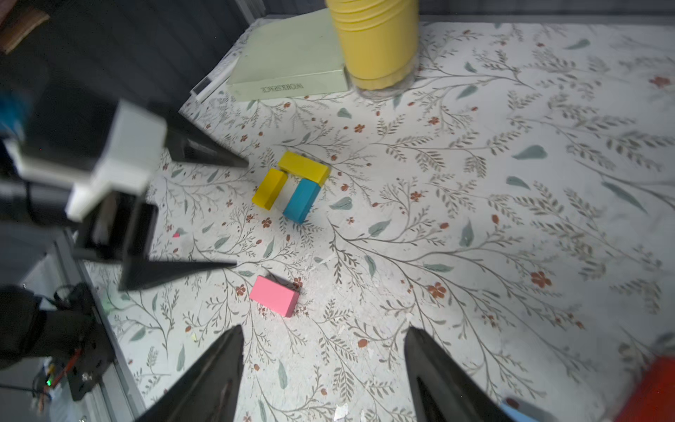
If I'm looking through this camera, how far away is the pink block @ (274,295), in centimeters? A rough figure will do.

The depth is 29 centimeters.

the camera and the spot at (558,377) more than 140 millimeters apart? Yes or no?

yes

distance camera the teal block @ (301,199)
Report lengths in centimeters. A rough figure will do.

About 34 centimeters.

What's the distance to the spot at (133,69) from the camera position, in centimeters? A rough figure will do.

Depth: 56 centimeters.

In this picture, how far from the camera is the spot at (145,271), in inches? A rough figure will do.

Approximately 6 inches.

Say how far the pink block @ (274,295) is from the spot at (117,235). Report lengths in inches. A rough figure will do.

Best guess: 7 inches.

